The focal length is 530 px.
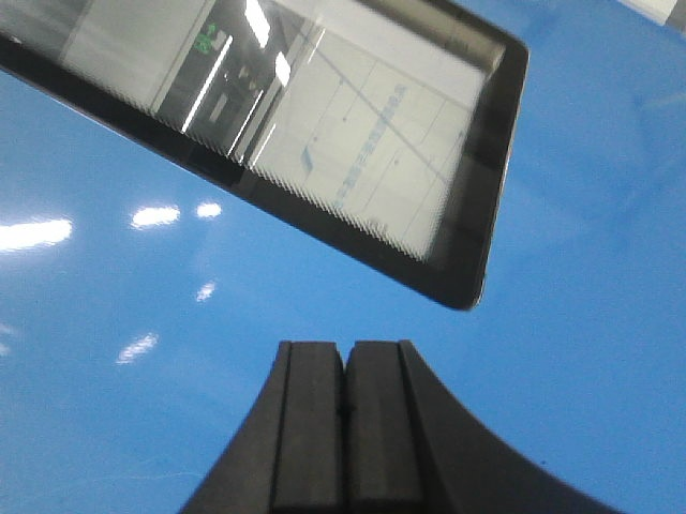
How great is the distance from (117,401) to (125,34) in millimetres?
173

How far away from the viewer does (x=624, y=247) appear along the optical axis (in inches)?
12.70

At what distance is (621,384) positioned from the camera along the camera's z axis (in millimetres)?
288

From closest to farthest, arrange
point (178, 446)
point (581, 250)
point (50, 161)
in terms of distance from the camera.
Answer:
1. point (178, 446)
2. point (50, 161)
3. point (581, 250)

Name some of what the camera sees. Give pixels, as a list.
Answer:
- dark-framed window (322,139)

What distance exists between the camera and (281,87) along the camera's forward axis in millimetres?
270

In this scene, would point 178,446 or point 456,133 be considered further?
point 456,133

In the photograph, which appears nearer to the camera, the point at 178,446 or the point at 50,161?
the point at 178,446

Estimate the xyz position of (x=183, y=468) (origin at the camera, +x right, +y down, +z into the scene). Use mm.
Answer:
(-67, 98, 228)

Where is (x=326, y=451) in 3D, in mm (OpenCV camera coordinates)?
(-2, 32, 80)

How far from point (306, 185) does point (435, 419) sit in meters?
0.180

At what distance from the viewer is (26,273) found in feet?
0.790

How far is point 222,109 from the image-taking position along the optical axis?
0.843 ft

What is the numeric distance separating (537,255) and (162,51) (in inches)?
8.93

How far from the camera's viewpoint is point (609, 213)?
332 millimetres

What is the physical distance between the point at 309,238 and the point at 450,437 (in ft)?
0.637

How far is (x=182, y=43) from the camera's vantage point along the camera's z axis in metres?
0.264

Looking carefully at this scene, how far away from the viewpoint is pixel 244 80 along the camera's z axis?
0.264 m
